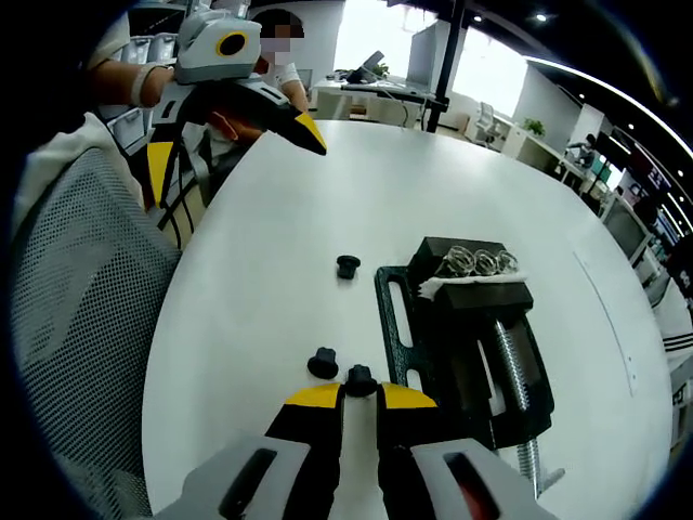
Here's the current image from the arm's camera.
<question>How far away from the viewer does the table seen at (250,217) sit?
(A) 11.1 cm
(B) 21.5 cm</question>
<answer>B</answer>
<question>How far away does pixel (366,181) sit from the point where this was shot?
(A) 28.4 cm
(B) 14.5 cm</question>
<answer>A</answer>
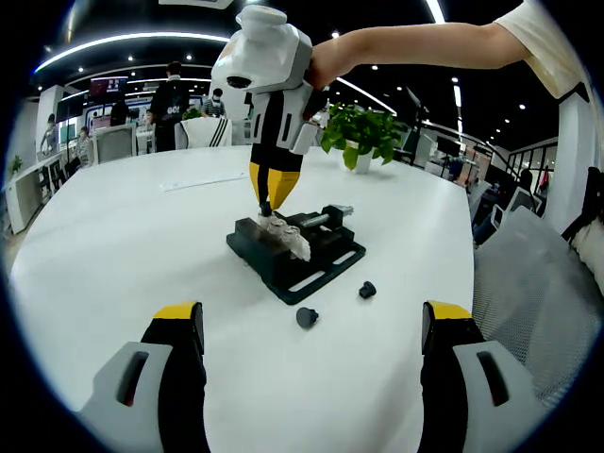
<question>How far away from the viewer does the green plant seen at (363,132) sit?
(A) 35.3 cm
(B) 143.8 cm
(C) 71.2 cm</question>
<answer>C</answer>
<question>How far away does the white pot seen at (363,163) sit from the point where this was shot?
(A) 139.8 cm
(B) 78.3 cm</question>
<answer>B</answer>
